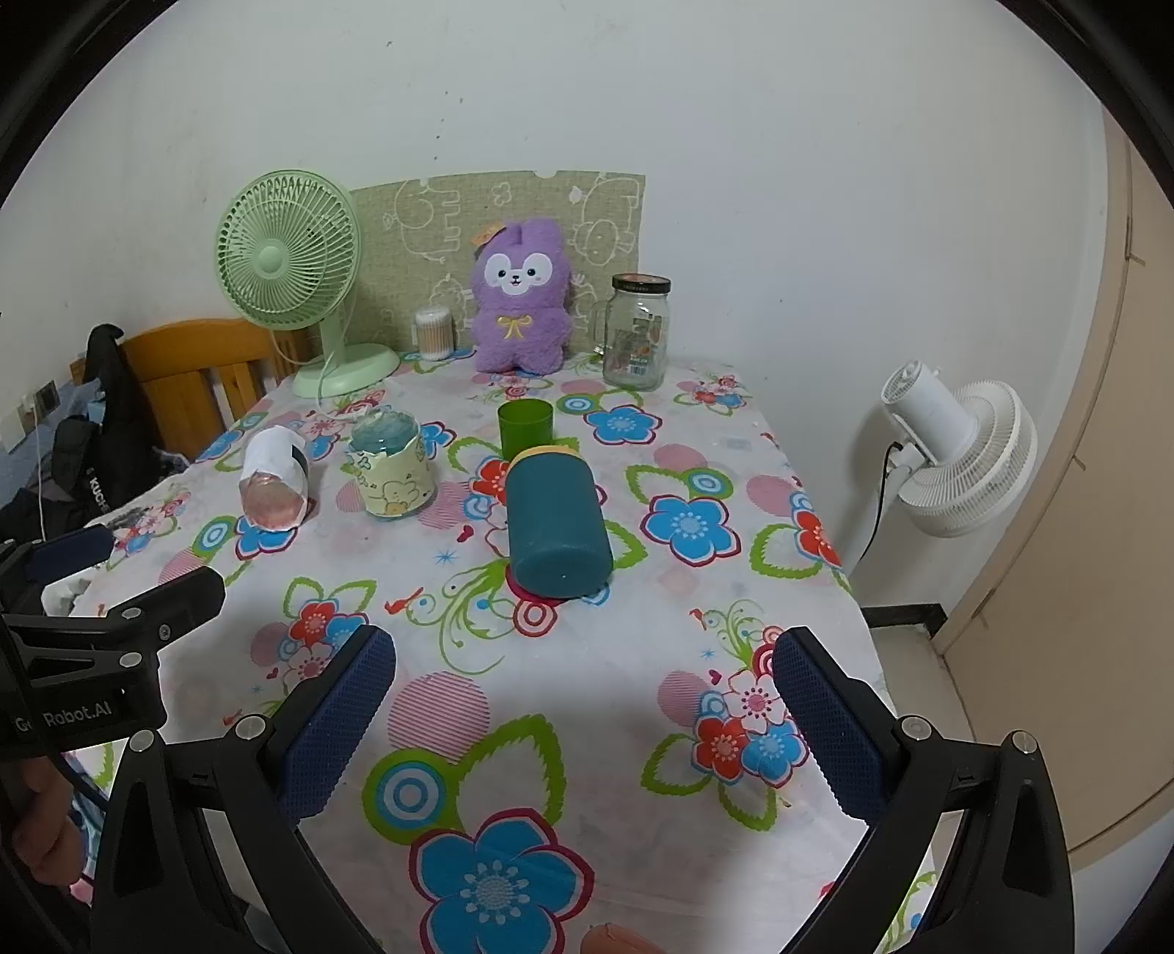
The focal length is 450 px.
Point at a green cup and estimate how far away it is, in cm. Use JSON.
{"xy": [527, 422], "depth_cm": 43.1}
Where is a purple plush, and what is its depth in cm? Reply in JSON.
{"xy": [523, 269], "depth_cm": 53.4}
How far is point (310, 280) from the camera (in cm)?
42.2
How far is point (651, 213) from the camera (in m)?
0.54
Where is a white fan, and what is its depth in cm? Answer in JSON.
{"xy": [968, 459], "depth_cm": 48.1}
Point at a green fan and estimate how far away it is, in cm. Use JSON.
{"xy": [287, 236], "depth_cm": 37.1}
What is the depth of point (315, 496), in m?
0.37
